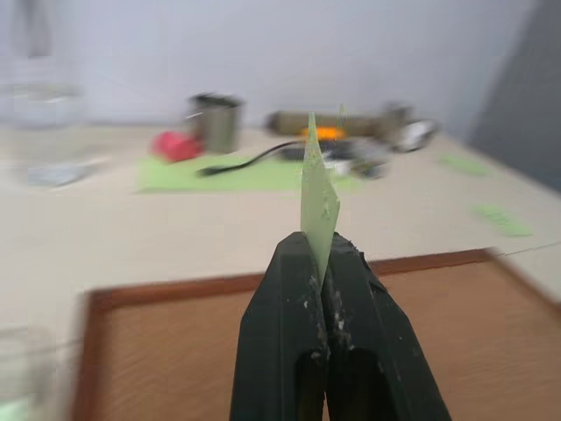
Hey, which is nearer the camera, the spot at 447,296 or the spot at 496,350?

The spot at 496,350 is closer.

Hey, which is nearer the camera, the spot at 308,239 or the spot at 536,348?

The spot at 308,239 is closer.

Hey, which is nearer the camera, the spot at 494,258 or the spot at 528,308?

The spot at 528,308 is closer.

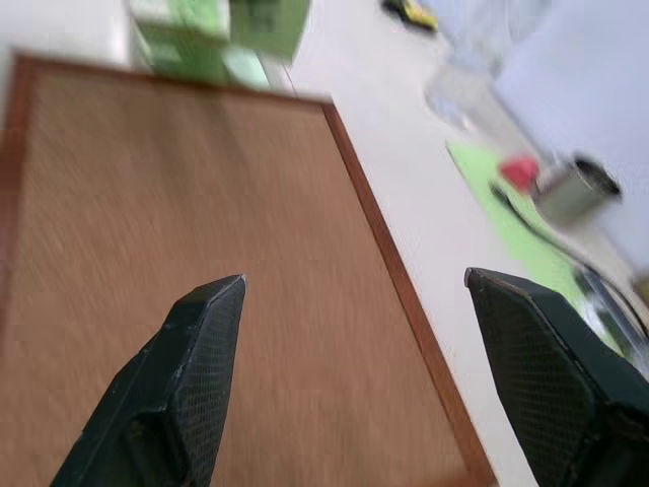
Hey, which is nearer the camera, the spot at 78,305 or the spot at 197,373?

The spot at 197,373 is closer.

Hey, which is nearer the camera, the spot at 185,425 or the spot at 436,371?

The spot at 185,425 is closer.

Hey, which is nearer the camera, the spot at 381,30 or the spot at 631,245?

The spot at 631,245 is closer.

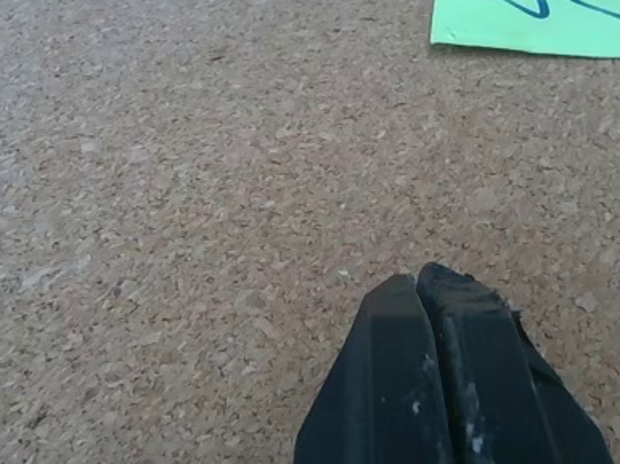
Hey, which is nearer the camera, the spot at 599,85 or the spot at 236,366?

The spot at 236,366 is closer.

